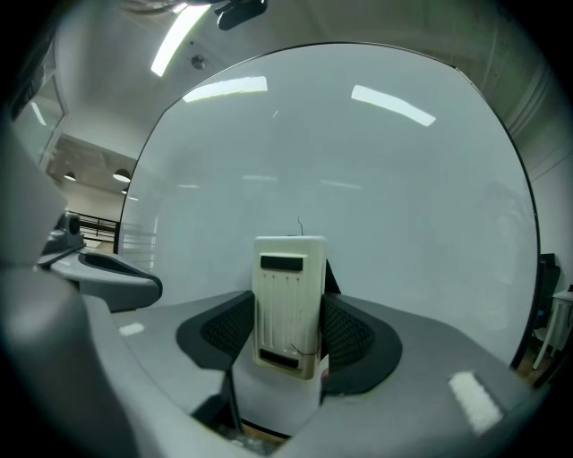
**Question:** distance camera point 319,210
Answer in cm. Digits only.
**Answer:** 14.9

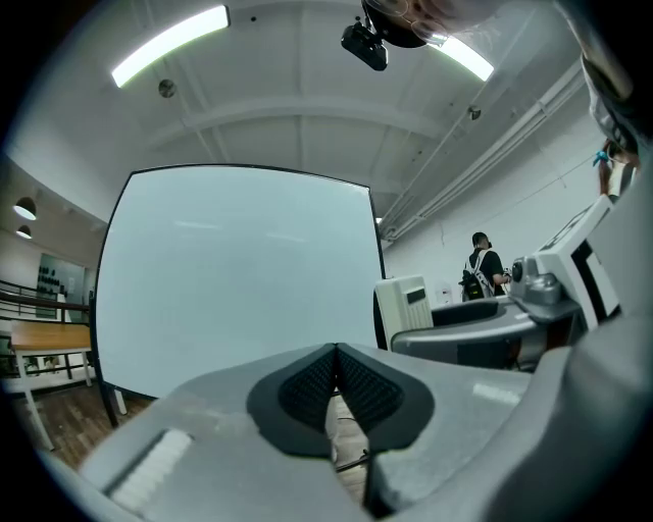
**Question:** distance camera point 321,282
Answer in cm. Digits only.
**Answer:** 58.7

